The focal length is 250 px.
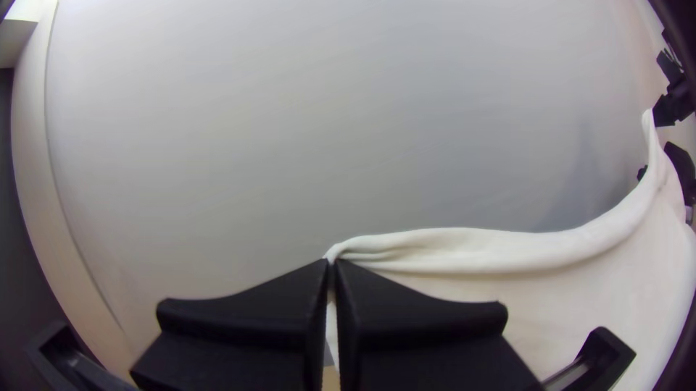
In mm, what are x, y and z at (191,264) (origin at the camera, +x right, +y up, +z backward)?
(-247, -114, -385)

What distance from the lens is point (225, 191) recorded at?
1.157 feet

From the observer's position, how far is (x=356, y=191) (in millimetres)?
350

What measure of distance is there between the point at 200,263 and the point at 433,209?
39.4 cm

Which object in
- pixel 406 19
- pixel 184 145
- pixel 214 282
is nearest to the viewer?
pixel 406 19

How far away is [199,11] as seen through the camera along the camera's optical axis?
10.95 inches

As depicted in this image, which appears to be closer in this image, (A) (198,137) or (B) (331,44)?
(B) (331,44)

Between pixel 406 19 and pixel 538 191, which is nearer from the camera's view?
pixel 406 19

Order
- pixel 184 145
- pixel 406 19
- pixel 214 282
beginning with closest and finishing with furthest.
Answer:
1. pixel 406 19
2. pixel 184 145
3. pixel 214 282

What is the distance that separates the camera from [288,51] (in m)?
0.302

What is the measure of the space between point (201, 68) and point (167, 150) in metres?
0.142

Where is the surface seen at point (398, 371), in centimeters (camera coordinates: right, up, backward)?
(1.2, -3.0, -3.5)

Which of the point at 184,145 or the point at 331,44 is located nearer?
the point at 331,44

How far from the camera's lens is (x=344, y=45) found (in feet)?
0.982

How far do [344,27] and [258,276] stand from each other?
404 millimetres

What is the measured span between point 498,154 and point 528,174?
86mm

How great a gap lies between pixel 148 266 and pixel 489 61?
0.720 m

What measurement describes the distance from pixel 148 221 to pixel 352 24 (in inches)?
18.56

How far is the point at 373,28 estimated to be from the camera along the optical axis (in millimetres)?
291

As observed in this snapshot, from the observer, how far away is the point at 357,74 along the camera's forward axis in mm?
310

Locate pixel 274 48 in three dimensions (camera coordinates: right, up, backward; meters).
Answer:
(-0.079, 0.214, -0.301)

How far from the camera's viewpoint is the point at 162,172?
1.136 feet

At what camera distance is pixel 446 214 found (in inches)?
14.05
